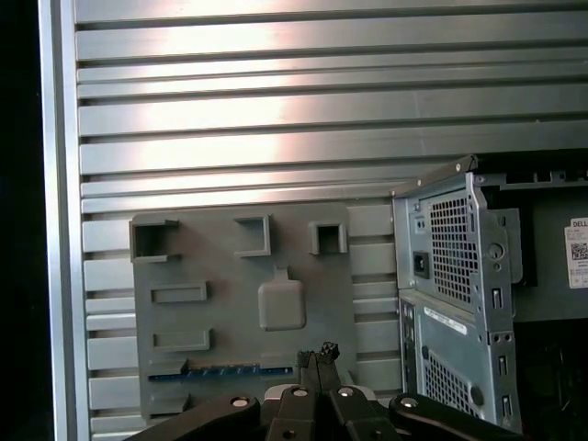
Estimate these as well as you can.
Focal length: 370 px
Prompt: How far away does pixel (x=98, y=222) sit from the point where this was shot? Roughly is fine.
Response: 37 cm.

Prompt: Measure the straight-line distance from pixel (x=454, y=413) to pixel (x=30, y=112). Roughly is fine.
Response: 142 cm.

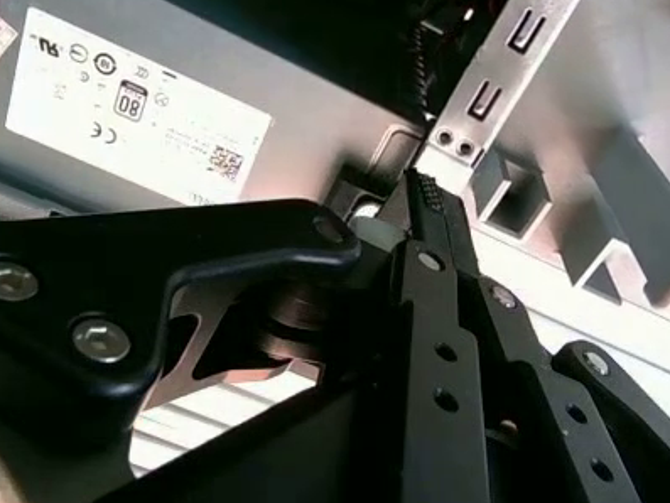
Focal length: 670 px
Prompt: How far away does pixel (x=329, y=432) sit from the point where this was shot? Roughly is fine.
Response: 8 cm.

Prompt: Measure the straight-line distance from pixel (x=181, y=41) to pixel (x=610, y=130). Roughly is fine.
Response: 25 cm.

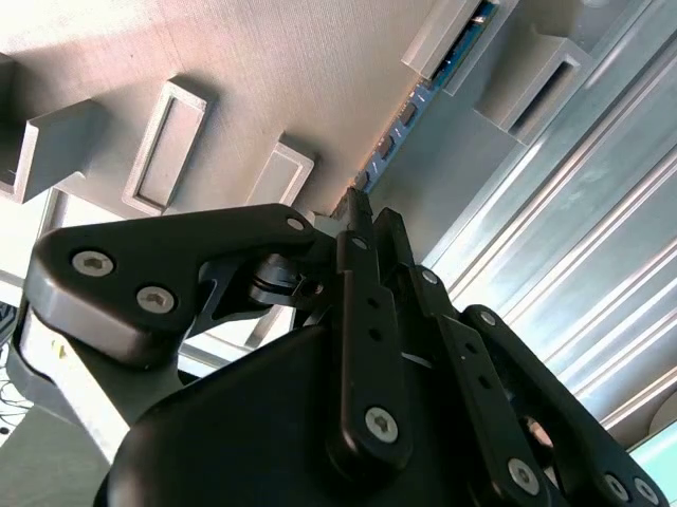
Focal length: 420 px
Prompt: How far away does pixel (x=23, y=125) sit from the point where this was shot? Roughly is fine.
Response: 18 cm.

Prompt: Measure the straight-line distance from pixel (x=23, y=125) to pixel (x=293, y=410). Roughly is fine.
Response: 18 cm.

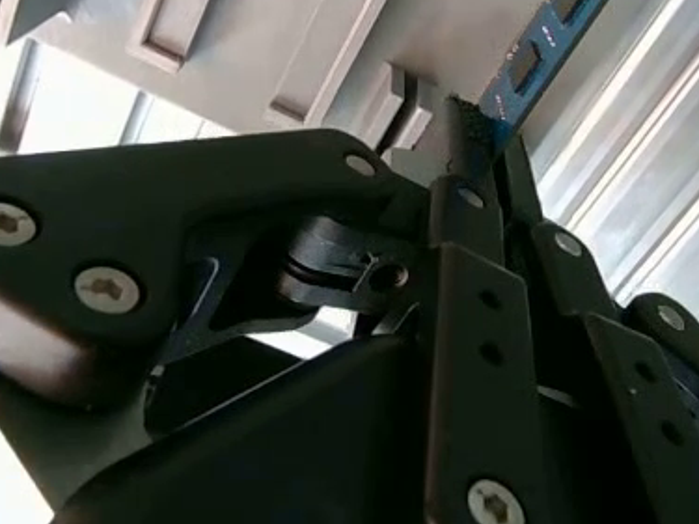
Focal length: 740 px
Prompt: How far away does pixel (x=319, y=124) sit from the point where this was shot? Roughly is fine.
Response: 24 cm.

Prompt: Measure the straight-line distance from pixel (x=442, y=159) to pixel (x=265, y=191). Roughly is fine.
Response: 5 cm.

